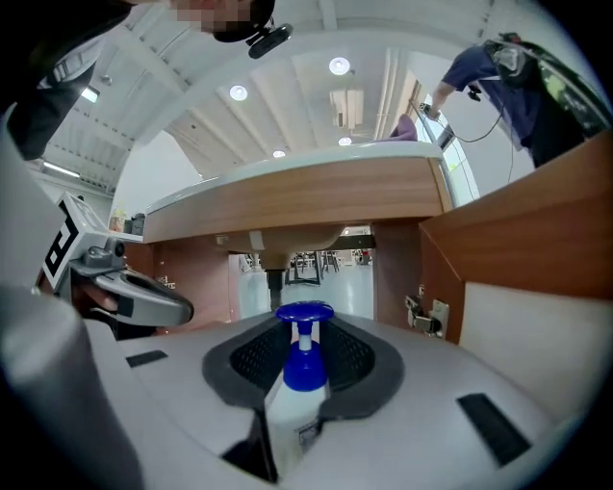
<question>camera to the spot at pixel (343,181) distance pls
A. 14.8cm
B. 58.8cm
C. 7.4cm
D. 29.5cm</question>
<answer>A</answer>
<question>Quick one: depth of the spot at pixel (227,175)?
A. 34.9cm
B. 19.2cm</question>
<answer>B</answer>
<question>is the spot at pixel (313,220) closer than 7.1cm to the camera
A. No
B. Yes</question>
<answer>A</answer>
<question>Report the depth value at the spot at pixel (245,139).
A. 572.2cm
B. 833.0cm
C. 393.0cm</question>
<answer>A</answer>
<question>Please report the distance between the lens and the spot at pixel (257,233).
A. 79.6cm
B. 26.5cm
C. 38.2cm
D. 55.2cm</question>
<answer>B</answer>
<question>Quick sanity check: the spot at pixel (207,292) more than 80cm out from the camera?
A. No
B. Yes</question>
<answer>A</answer>
